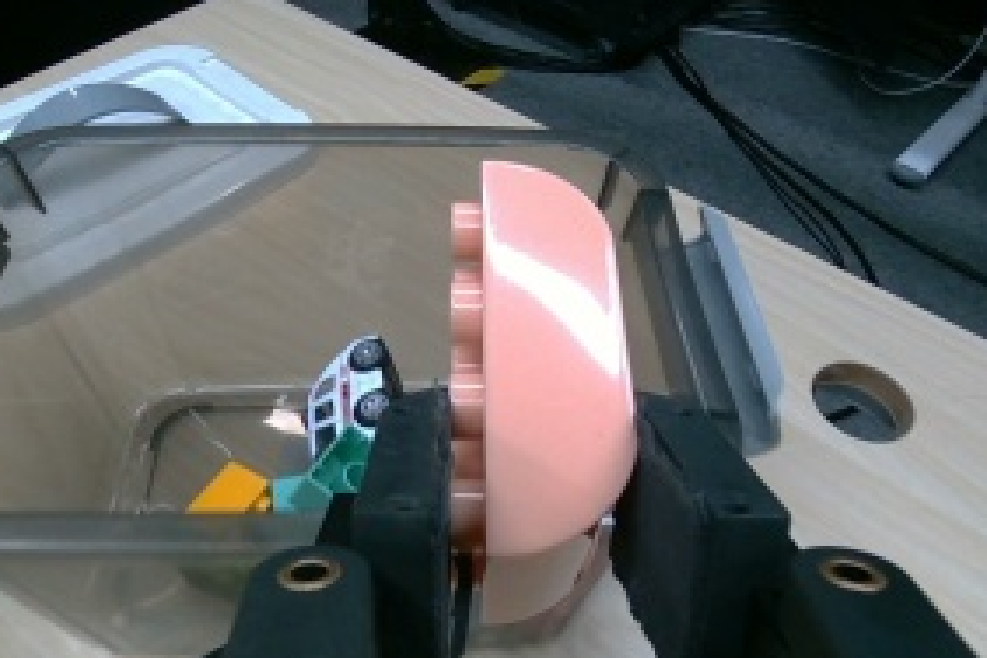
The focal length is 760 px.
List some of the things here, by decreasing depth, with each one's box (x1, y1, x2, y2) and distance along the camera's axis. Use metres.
- white toy car: [304, 336, 402, 458]; 0.307 m
- orange toy block: [189, 462, 270, 514]; 0.287 m

